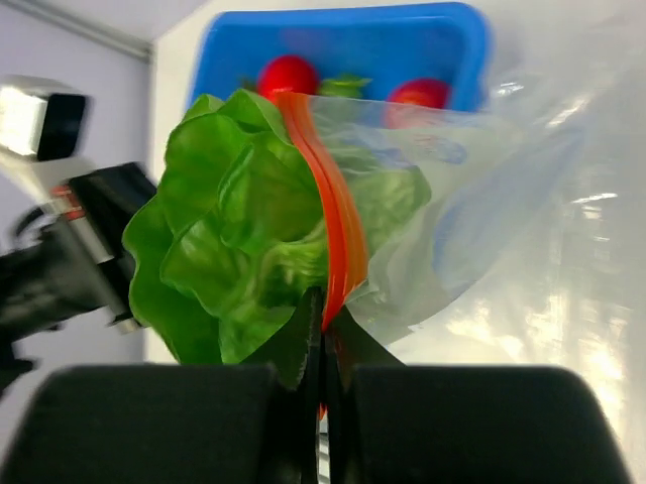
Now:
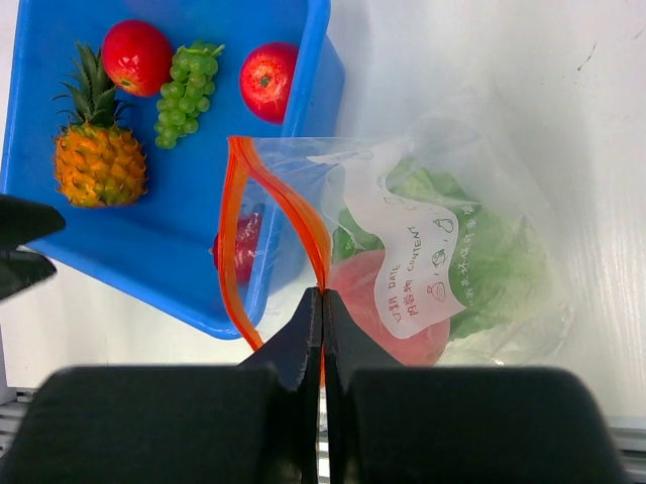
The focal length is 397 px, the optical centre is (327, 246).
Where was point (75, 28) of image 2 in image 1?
[241, 64]
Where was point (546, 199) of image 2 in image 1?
out of view
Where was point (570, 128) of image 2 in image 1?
out of view
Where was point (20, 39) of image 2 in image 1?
[199, 75]
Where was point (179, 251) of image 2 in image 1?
hidden
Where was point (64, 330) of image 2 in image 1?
hidden
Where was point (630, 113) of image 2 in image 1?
out of view
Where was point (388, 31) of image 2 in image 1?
[545, 66]
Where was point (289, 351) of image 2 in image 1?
on the gripper
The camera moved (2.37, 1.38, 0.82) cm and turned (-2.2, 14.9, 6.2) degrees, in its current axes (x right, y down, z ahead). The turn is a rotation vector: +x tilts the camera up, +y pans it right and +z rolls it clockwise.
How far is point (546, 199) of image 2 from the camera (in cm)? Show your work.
Same point in image 1: out of view, so can't triangulate
Depth by eye ≈ 34.0 cm
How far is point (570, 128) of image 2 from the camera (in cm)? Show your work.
Same point in image 1: out of view, so can't triangulate
Depth by eye ≈ 33.1 cm
